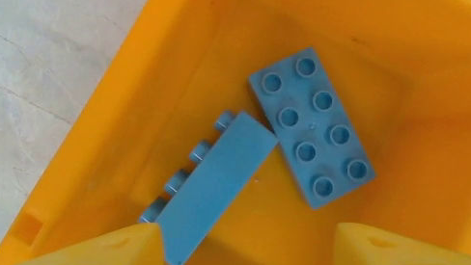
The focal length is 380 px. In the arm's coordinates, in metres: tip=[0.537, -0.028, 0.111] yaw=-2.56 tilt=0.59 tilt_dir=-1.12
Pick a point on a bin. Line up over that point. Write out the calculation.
Bin: at (135, 108)
Where the gripper would land: (235, 210)
Error right in the image ≈ -0.032 m
Error up in the image ≈ 0.035 m
Image right, in the arm's axes = (cos(yaw), sin(yaw)) = (cos(-2.56), sin(-2.56)) = (-0.836, -0.549)
Image up, in the arm's axes = (-sin(yaw), cos(yaw)) = (0.549, -0.836)
Move = error right * image right + error up * image up = -0.032 * (-0.836, -0.549) + 0.035 * (0.549, -0.836) = (0.046, -0.012) m
Goal = tip + move = (0.537, -0.028) + (0.046, -0.012) = (0.583, -0.040) m
Distance to move = sqrt(0.046^2 + (-0.012)^2) = 0.048 m
Lined up before moving (within 0.02 m)? 0.048 >= 0.02, so no
